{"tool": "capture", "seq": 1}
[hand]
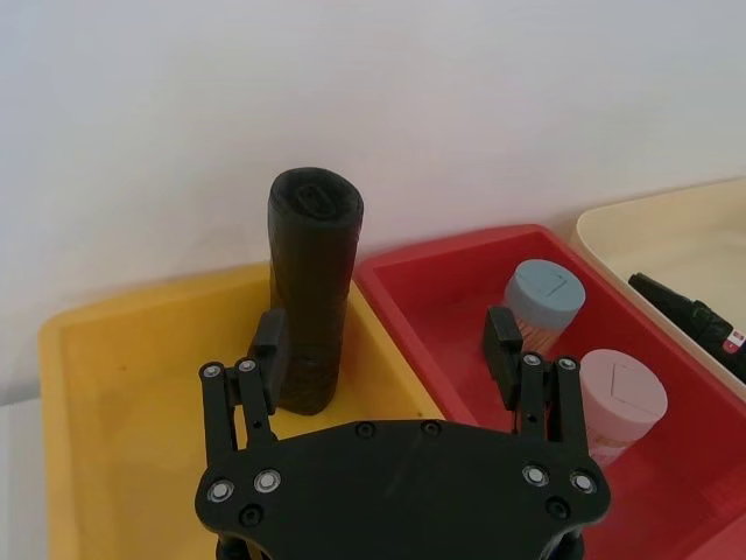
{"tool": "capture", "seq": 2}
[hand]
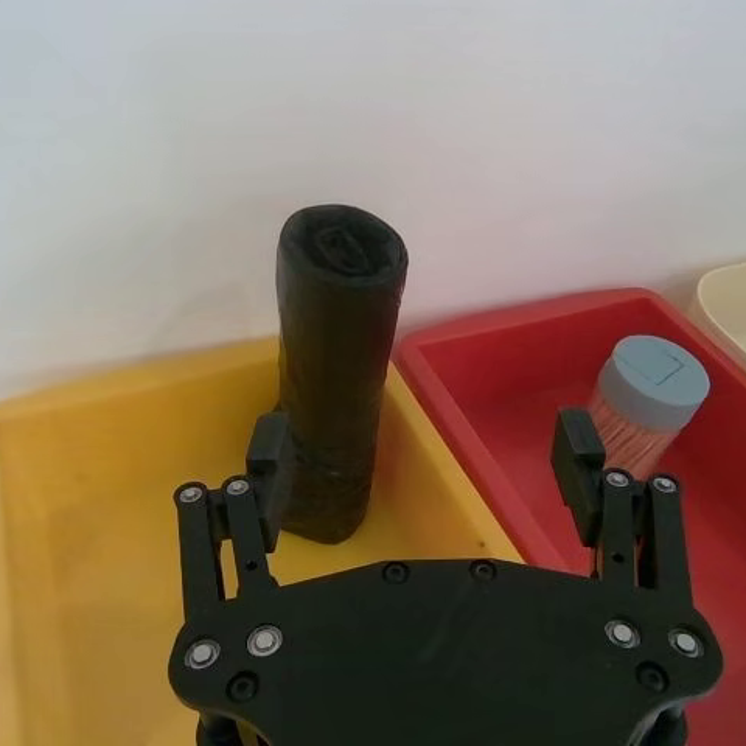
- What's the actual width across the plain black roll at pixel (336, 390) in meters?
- 0.040 m
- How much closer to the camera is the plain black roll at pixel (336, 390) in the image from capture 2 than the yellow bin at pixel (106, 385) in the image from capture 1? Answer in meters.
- 0.062 m
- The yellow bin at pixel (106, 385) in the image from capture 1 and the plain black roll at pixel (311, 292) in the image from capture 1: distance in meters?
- 0.165 m
